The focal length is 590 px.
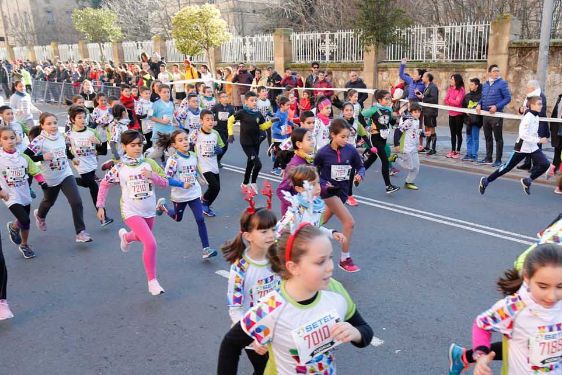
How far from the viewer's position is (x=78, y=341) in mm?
5756

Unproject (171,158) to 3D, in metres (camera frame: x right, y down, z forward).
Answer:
(-1.32, -0.33, 7.62)

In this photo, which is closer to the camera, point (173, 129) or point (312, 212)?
point (312, 212)

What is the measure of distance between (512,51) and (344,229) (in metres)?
12.5

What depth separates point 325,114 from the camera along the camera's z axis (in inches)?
430

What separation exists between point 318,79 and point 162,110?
317 inches

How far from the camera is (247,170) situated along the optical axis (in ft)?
36.1

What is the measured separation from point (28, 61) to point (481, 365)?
50.2 m

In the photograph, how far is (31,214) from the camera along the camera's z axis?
34.1ft

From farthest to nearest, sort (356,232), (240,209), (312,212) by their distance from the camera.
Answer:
1. (240,209)
2. (356,232)
3. (312,212)

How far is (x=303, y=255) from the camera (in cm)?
282

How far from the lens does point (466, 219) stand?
356 inches

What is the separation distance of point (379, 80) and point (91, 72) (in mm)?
15102

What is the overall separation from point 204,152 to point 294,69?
16258mm

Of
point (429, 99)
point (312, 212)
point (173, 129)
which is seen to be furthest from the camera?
point (429, 99)

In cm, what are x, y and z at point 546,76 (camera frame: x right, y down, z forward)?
(732, -304, 1591)

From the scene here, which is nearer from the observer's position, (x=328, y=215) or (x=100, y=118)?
(x=328, y=215)

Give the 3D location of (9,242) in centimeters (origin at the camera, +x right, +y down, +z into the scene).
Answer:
(-403, 89, 936)

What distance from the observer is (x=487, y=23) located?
1801 cm

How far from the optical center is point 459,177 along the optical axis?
12425 millimetres

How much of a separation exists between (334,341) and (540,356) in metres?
1.05

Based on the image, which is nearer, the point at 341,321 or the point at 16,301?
the point at 341,321

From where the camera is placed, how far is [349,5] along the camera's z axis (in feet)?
83.9
